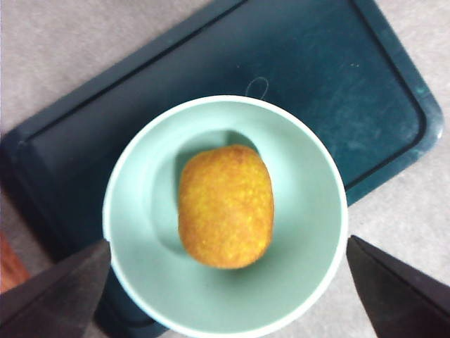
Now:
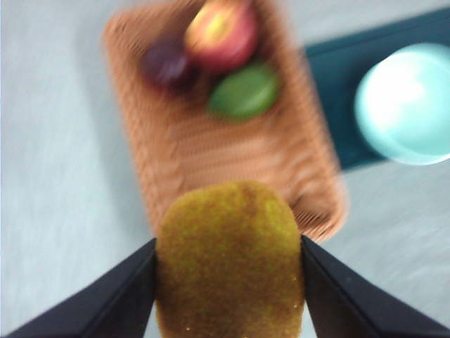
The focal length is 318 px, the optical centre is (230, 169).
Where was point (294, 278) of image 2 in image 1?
moved
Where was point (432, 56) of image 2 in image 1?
[226, 107]
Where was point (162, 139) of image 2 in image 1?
out of view
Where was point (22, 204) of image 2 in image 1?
out of view
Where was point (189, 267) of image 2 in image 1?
moved
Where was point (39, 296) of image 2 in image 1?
out of view
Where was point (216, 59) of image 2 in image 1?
out of view
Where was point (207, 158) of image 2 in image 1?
out of view
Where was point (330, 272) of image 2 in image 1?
on the gripper
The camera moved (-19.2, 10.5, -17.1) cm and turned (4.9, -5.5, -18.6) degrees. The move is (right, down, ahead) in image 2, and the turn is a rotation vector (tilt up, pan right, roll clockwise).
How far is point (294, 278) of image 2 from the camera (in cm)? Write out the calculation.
Match in image 1: it moved, so can't triangulate
Estimated depth ≈ 10.4 cm
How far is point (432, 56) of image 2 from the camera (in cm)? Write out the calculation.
Match in image 1: (226, 107)
Lens distortion: small
With the camera's turn undone = (226, 107) rotated by (-4.9, 5.5, 18.6) degrees = (271, 141)
Shift in x = 271 - 432 = -161 px
Pixels from centre = 271 - 230 = 41 px
Depth = (focal length * move right - pixels from centre * move ahead) / shift = (318 * (-19.2) - 41 * (-17.1)) / (-161) = (-6105.6 - (-701.1)) / (-161) = -5404.5 / (-161) = 33.6 cm
